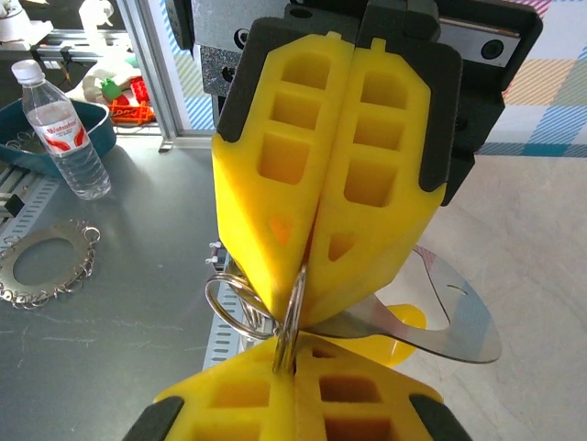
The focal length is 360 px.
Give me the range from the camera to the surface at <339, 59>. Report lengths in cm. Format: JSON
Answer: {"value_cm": 8}
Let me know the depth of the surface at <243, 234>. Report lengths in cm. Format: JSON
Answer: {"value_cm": 8}
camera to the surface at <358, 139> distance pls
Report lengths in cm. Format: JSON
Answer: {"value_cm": 8}
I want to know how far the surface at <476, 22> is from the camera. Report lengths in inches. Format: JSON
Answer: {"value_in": 4}
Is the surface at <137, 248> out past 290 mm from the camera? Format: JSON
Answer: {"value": true}
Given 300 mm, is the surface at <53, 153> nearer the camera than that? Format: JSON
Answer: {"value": false}
